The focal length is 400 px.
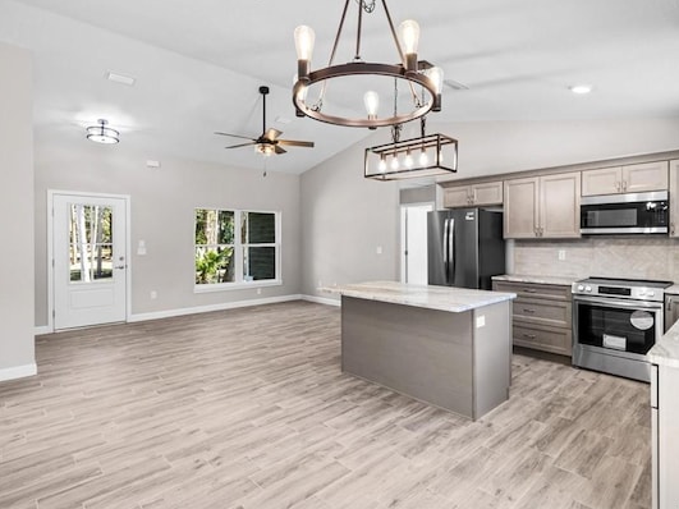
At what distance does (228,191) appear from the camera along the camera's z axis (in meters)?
7.88

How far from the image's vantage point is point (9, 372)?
4.08 metres

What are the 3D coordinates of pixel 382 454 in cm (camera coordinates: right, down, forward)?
(28, 126, 251)

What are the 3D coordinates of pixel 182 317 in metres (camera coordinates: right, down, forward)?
(-2.69, 1.09, 7.11)

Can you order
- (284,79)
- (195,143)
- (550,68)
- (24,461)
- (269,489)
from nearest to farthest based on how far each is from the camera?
1. (269,489)
2. (24,461)
3. (550,68)
4. (284,79)
5. (195,143)

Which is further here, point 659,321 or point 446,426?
point 659,321

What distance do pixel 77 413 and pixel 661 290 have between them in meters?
5.03

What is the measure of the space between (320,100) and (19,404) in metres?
3.53

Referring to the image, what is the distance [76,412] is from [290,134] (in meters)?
4.94

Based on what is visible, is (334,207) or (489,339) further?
(334,207)

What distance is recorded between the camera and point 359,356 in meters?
3.86

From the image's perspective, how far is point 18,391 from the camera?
377 cm

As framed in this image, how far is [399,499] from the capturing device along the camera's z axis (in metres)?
2.07

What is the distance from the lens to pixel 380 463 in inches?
94.9

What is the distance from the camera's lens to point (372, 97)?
2.59 m

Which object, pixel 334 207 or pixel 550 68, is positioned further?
pixel 334 207

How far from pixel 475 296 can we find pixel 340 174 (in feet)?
16.9

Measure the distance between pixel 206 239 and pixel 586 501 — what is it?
282 inches

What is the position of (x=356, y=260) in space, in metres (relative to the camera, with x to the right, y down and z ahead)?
(0.34, 0.11, 7.65)

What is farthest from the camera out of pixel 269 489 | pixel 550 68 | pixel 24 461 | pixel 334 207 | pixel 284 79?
pixel 334 207

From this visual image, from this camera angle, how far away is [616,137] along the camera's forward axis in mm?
4214

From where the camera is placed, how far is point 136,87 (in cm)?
491

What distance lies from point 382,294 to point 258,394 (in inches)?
55.6
